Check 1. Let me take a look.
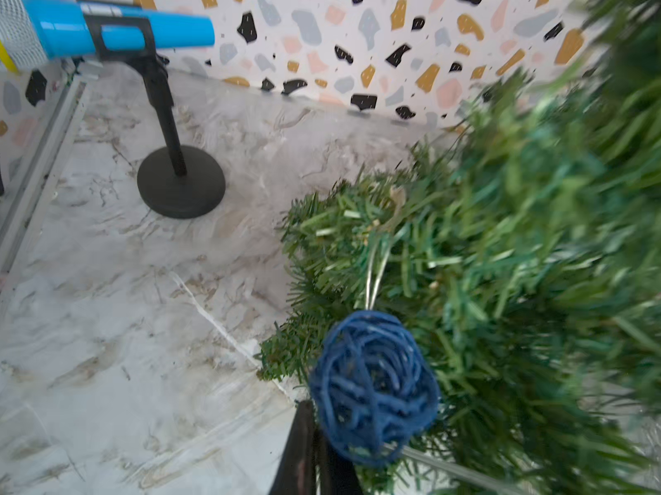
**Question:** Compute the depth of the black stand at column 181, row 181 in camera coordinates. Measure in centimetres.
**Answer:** In this image, the depth of the black stand at column 181, row 181 is roughly 37.7 cm.

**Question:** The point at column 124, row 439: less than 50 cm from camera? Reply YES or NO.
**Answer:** YES

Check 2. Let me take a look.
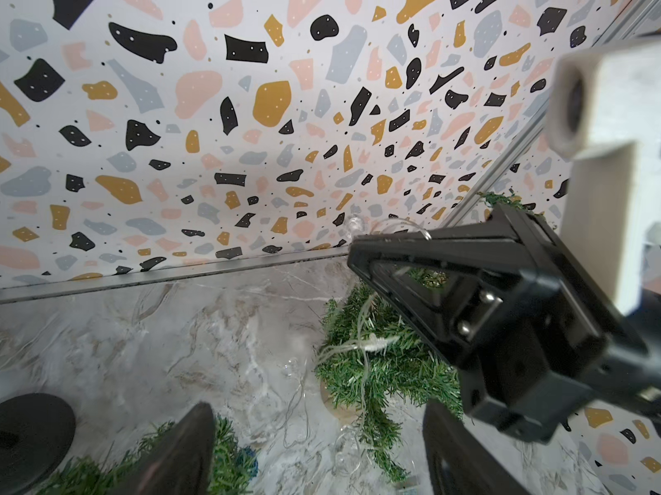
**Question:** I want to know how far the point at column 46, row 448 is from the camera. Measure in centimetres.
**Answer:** The point at column 46, row 448 lies at roughly 33.9 cm from the camera.

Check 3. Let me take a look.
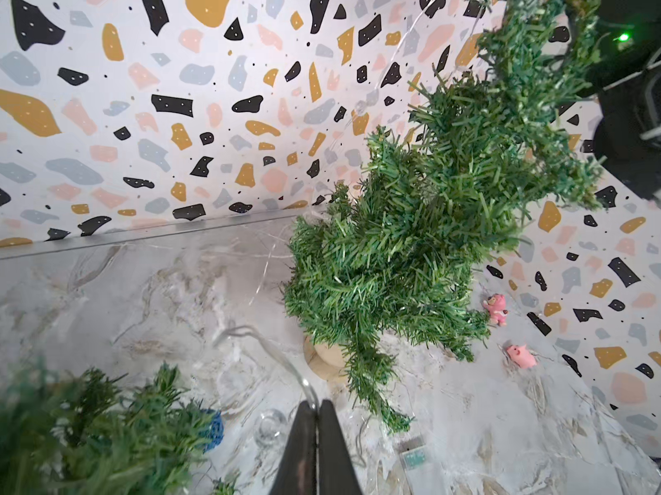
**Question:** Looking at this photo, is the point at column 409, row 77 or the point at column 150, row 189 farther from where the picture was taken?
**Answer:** For the point at column 409, row 77 versus the point at column 150, row 189, the deeper object is the point at column 409, row 77.

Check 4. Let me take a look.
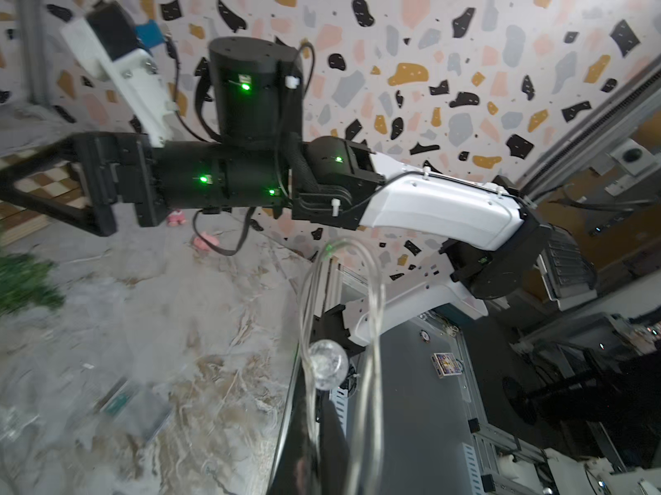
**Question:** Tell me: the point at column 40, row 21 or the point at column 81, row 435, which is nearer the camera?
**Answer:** In this photo, of the point at column 40, row 21 and the point at column 81, row 435, the one closer to the camera is the point at column 81, row 435.

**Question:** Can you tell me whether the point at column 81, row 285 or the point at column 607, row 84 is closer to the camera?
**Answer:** Looking at the point at column 81, row 285 and the point at column 607, row 84, the camera sits closer to the point at column 81, row 285.

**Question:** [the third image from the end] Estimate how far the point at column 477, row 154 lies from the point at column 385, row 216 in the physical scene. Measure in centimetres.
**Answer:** The actual distance between the point at column 385, row 216 and the point at column 477, row 154 is close to 26.4 cm.

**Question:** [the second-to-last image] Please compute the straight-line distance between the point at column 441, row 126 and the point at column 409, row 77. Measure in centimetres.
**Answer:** Straight-line distance, the point at column 441, row 126 to the point at column 409, row 77: 43.8 cm.

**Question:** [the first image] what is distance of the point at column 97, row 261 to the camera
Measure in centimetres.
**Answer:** Along the camera's viewing axis, the point at column 97, row 261 is 32.1 cm out.

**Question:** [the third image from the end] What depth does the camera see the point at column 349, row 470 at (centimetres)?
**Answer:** The distance between the lens and the point at column 349, row 470 is 44.6 cm.

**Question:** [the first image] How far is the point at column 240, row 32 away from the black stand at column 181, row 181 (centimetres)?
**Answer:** The Euclidean distance from the point at column 240, row 32 to the black stand at column 181, row 181 measures 25.9 cm.

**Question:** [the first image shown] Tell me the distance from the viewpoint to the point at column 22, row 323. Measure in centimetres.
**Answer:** Relative to the camera, the point at column 22, row 323 sits at a depth of 27.6 cm.

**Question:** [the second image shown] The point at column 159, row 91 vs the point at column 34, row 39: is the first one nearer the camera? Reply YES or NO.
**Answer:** NO

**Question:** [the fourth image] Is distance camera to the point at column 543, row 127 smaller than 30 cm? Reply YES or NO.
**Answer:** NO

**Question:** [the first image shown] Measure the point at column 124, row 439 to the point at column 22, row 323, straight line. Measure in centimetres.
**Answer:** Going straight from the point at column 124, row 439 to the point at column 22, row 323 covers 15.9 cm.

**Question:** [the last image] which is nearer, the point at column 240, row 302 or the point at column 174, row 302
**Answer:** Of the point at column 240, row 302 and the point at column 174, row 302, nearest the camera position is the point at column 174, row 302.

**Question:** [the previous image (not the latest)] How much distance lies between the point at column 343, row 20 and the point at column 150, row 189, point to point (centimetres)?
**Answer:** The segment joining the point at column 343, row 20 and the point at column 150, row 189 has a length of 38.8 cm.

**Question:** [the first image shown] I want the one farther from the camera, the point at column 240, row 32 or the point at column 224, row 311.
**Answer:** Of the point at column 240, row 32 and the point at column 224, row 311, the more distant from the viewpoint is the point at column 240, row 32.

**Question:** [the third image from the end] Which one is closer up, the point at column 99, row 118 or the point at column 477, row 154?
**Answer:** Comparing the point at column 99, row 118 and the point at column 477, row 154, the smaller distance from the camera belongs to the point at column 99, row 118.

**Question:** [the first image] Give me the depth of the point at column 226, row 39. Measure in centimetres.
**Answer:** The camera's distance to the point at column 226, row 39 comes out to 46.2 cm.

